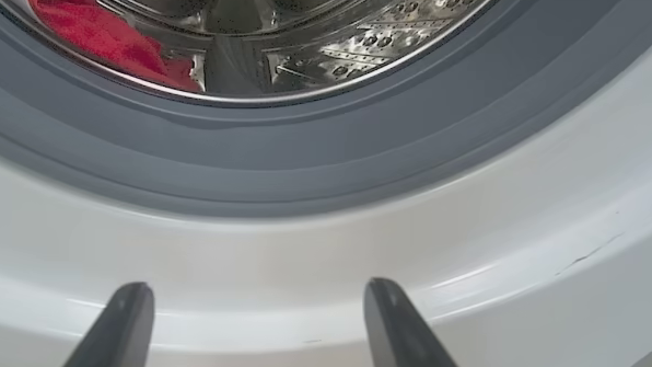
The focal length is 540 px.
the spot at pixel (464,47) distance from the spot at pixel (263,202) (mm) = 112
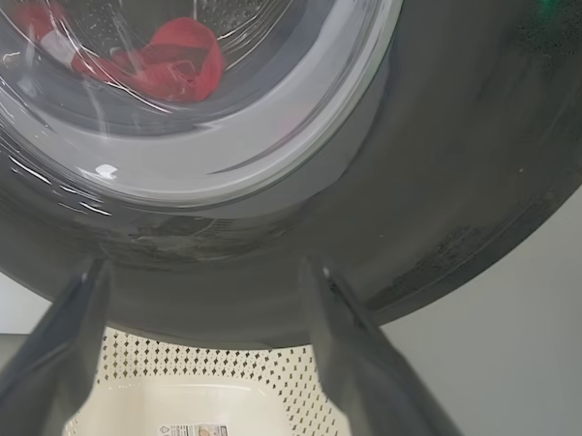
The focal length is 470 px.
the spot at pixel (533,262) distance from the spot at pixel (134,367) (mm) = 887
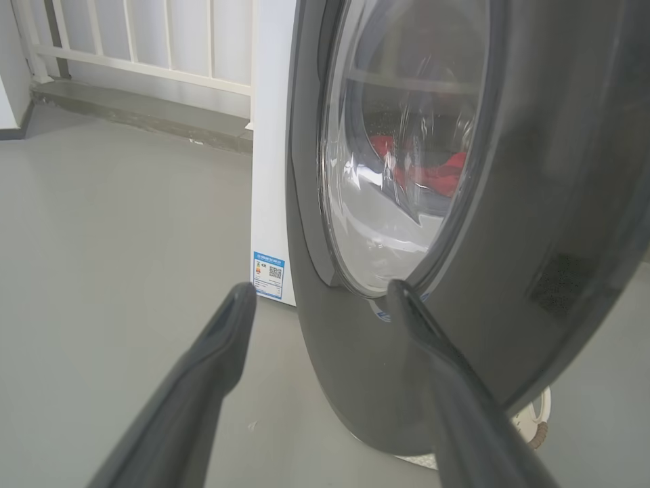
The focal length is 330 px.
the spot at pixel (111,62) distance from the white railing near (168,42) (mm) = 267
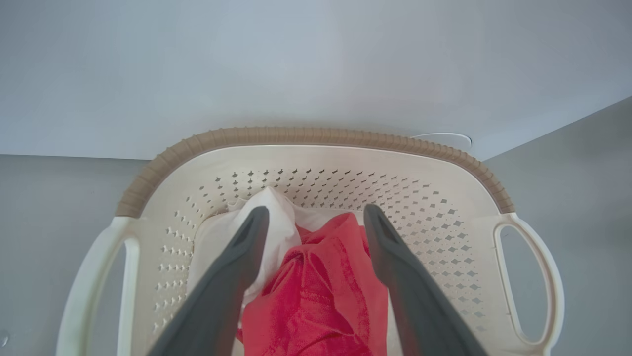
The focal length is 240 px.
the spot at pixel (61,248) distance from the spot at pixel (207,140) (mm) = 215
